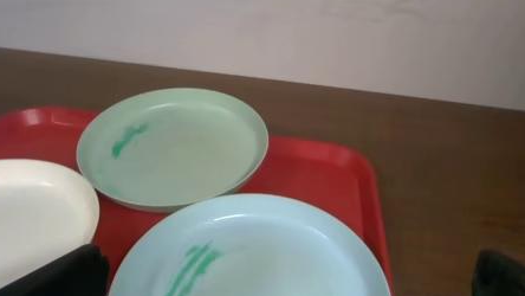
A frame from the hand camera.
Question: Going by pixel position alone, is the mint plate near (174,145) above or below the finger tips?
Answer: Above

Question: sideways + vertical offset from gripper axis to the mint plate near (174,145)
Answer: Left: 125 mm, then down: 121 mm

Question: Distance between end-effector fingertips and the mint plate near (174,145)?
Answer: Roughly 344 mm

